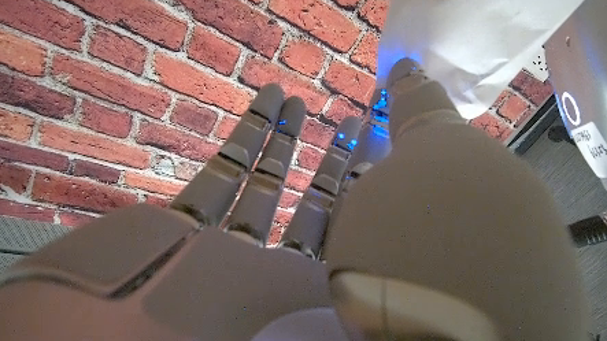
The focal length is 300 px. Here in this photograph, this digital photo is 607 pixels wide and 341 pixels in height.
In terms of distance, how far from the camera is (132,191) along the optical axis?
2.364 feet

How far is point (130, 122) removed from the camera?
61.9cm

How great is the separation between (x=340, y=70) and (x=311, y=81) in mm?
64

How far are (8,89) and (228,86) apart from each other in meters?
0.360

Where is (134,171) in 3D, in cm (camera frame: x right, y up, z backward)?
(-37.0, -0.3, -69.0)

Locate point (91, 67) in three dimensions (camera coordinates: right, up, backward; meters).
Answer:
(-0.366, 0.164, -0.548)

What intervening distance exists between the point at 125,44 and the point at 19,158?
12.64 inches

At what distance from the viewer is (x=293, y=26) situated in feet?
1.870

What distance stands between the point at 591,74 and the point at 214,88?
56.8 cm

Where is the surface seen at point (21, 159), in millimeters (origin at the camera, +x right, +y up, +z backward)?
(-554, 19, -627)

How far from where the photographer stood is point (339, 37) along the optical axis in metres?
0.598

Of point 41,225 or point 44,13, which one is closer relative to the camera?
point 44,13

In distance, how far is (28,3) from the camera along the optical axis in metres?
0.480

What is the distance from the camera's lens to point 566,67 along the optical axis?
169 mm

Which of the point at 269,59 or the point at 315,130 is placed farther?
the point at 315,130

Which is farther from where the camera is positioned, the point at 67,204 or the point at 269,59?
the point at 67,204

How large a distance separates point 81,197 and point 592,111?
2.770ft

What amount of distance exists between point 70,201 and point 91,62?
0.316 m

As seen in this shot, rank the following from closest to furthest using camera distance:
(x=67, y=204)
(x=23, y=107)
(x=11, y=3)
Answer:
1. (x=11, y=3)
2. (x=23, y=107)
3. (x=67, y=204)

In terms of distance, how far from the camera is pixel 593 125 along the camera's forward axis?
16.3cm

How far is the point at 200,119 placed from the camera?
642 mm

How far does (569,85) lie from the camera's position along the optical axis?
172 mm

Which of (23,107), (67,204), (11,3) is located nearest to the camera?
(11,3)
